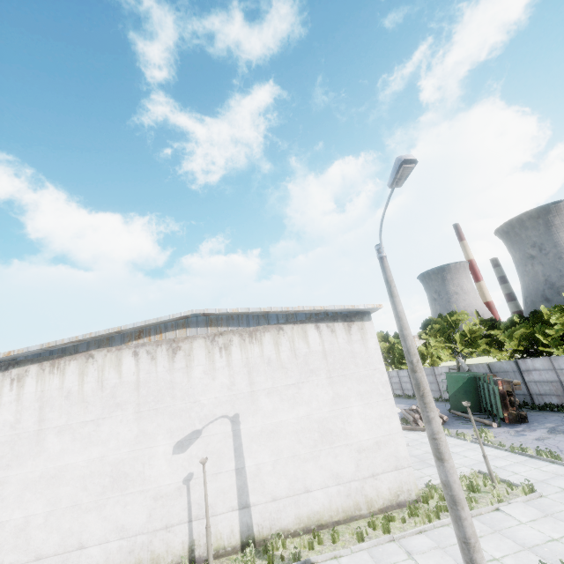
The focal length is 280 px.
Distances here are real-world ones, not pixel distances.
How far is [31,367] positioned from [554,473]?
71.9 ft

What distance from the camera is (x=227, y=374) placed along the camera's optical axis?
12.1 meters

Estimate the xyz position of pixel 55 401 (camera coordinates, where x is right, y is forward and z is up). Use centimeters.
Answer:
(-879, 1097, -464)

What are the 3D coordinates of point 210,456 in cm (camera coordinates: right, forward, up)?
(-280, 1098, -681)

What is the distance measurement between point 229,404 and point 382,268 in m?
8.21

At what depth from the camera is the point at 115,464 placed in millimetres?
10523

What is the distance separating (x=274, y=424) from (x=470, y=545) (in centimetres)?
702

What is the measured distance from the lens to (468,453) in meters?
15.6

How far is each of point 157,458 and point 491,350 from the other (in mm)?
36543

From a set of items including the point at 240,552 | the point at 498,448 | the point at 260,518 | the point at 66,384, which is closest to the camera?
the point at 240,552

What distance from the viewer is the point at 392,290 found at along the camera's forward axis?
821 cm

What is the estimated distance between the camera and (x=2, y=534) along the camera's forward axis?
9.50 metres

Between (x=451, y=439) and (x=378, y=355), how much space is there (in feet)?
36.1

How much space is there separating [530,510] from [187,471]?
1208 centimetres

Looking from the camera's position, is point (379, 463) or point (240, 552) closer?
point (240, 552)

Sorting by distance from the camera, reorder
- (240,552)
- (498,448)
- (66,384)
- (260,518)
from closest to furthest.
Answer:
(240,552) < (260,518) < (66,384) < (498,448)

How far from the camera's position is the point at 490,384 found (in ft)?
68.2

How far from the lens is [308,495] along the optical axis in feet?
35.9

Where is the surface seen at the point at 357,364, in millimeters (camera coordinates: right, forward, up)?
(3446, 12898, -3769)

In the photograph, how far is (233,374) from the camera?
12094mm

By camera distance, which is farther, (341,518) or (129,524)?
(341,518)

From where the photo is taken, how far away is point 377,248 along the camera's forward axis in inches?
342
